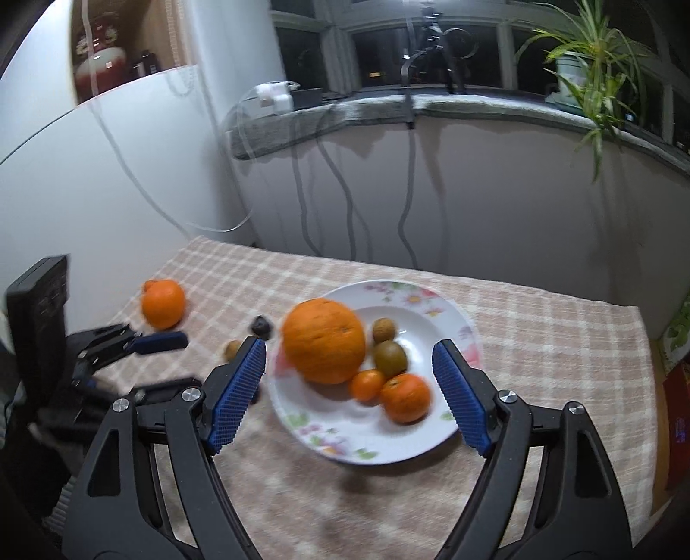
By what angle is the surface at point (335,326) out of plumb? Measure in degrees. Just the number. 49
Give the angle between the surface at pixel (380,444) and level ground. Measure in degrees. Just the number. 37
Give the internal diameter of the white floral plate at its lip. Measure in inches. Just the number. 6.6
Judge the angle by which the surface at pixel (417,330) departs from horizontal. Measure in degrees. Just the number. 32
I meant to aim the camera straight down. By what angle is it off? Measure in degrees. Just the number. 50
